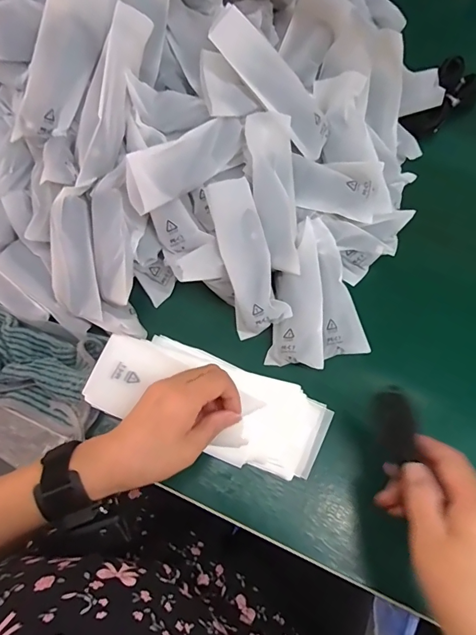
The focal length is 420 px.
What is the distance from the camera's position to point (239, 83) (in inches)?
15.75

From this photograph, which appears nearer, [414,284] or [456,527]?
[456,527]

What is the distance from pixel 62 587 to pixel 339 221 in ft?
1.277

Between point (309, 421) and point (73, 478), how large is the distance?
20.9cm

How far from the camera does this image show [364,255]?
44.7cm

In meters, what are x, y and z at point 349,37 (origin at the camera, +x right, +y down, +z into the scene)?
(0.118, -0.294, 0.441)

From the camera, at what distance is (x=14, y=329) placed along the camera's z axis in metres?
0.423

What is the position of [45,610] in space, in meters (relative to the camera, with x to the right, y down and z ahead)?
(-0.102, 0.155, 0.221)

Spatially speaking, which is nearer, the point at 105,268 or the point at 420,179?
the point at 105,268

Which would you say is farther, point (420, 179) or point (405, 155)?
point (420, 179)

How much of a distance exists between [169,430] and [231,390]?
6.8 centimetres

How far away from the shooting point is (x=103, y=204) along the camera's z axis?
40.0 cm

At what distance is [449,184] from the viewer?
1.994 ft

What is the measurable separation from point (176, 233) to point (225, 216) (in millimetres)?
53

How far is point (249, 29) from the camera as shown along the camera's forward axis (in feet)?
1.209

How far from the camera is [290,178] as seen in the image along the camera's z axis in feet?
1.381

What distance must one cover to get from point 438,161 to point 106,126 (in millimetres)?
471

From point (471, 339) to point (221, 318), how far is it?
38.5cm

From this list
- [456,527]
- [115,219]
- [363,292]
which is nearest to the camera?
[456,527]

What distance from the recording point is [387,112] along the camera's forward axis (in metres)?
0.477

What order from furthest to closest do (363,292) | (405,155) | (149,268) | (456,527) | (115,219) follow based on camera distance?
(363,292) → (405,155) → (149,268) → (115,219) → (456,527)

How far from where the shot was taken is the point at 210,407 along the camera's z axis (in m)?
0.377

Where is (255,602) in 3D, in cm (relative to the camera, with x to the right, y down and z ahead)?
(1.6, 25.4, 37.2)
